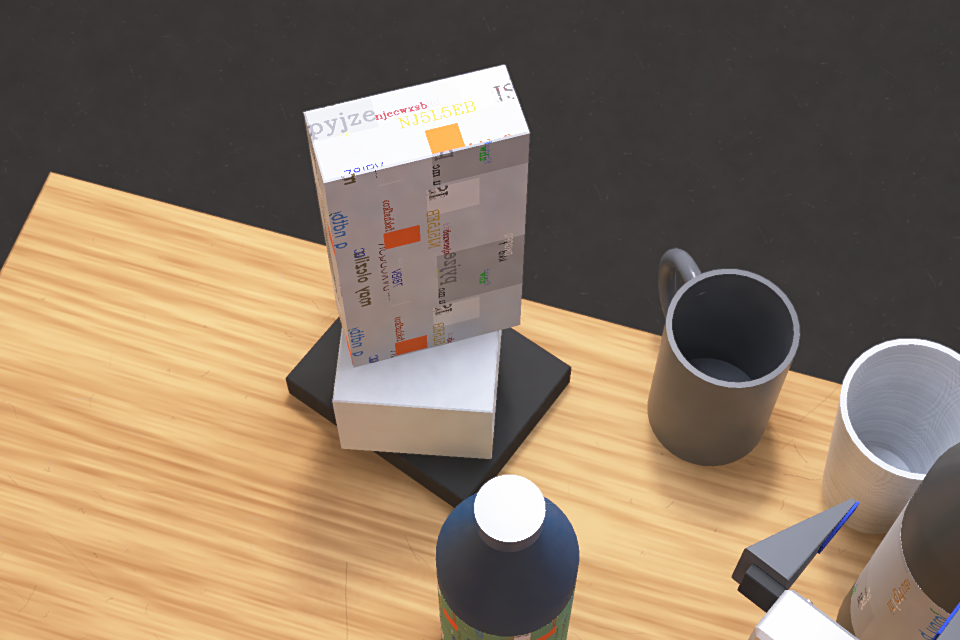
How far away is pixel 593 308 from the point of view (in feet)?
6.59

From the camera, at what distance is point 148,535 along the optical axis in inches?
34.73

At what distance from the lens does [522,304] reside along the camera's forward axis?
947 millimetres

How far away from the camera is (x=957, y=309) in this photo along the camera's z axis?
200.8 cm

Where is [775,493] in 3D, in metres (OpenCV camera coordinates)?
(0.163, 0.096, 0.893)

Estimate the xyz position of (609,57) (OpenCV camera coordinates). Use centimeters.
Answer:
(17.4, -35.3, 218.2)

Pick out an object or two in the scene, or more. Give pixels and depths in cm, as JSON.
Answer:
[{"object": "cup", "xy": [894, 425], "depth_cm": 87.9}, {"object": "box", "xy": [423, 212], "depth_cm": 71.7}]

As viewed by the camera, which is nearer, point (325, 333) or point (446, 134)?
point (446, 134)

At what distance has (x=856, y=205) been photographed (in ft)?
6.81

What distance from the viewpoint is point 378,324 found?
798mm

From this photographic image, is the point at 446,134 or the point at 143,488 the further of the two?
the point at 143,488

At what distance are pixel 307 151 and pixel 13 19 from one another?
0.46 m

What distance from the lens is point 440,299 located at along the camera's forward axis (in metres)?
0.79

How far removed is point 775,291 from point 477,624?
9.38 inches

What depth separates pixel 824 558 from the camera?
2.875ft

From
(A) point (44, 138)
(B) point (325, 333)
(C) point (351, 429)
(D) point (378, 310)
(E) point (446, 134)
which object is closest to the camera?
(E) point (446, 134)

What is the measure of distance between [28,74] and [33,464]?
4.524 ft

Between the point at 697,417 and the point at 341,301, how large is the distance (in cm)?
20.2
